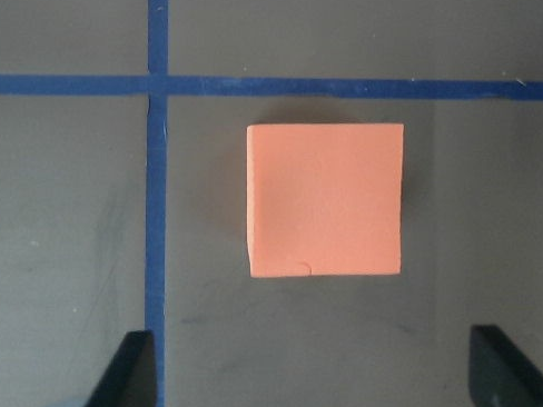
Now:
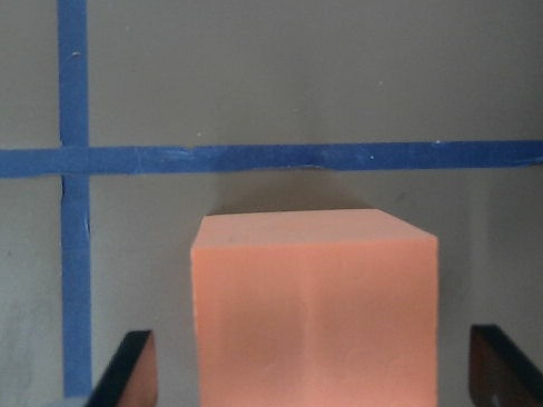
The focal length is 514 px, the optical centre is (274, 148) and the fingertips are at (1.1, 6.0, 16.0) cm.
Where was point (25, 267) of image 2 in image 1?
[121, 159]
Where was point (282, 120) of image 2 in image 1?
[303, 61]
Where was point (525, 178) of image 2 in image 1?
[473, 108]
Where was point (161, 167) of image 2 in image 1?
[218, 91]
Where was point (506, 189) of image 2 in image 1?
[460, 115]
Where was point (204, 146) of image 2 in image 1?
[248, 77]
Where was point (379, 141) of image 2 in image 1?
[372, 78]
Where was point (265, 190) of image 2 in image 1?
[289, 110]
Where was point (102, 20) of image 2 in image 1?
out of view
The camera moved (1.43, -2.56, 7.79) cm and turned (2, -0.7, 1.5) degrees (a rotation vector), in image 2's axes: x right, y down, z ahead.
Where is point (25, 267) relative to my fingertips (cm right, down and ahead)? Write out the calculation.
Match in image 1: (121, 159)
Lens distortion: small
Corrected for the turn = (121, 159) rotated by (-2, 0.7, -1.5) degrees = (128, 181)
Disparity in x = 128 - 25 = 103 px
Pixels from centre = 128 - 274 = -146 px
Depth = (focal length × move right - pixels from centre × move ahead) / disparity = (514 × 1.43 - (-146) × 7.79) / 103 = (735.02 - (-1137.34)) / 103 = 1872.36 / 103 = 18.2 cm
Right of the camera = (x - centre x) × depth / focal length = (25 - 274) × 18.2 / 514 = -8.8 cm
Down from the camera = (y - centre y) × depth / focal length = (267 - 148) × 18.2 / 514 = 4.2 cm
Offset = (right, down, depth) - fingertips = (-8.8, 4.2, 18.2) - (1.1, 6.0, 16.0) = (-9.9, -1.8, 2.2) cm
Is that point where the fingertips would close? no
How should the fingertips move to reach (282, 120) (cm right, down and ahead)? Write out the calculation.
Match in image 1: (303, 61)
Lens distortion: small
Corrected for the turn = (303, 61) rotated by (-2, 0.7, -1.5) degrees = (307, 78)
Disparity in y = 78 - 120 = -42 px
Pixels from centre = 78 - 148 = -70 px
Depth = (focal length × move down - pixels from centre × move ahead) / disparity = (514 × (-2.56) - (-70) × 7.79) / (-42) = (-1315.84 - (-545.3)) / (-42) = -770.54 / (-42) = 18.3 cm
Right of the camera = (x - centre x) × depth / focal length = (282 - 274) × 18.3 / 514 = 0.3 cm
Down from the camera = (y - centre y) × depth / focal length = (120 - 148) × 18.3 / 514 = -1.0 cm
Offset = (right, down, depth) - fingertips = (0.3, -1.0, 18.3) - (1.1, 6.0, 16.0) = (-0.8, -7.0, 2.3) cm
Is that point where the fingertips would close? no
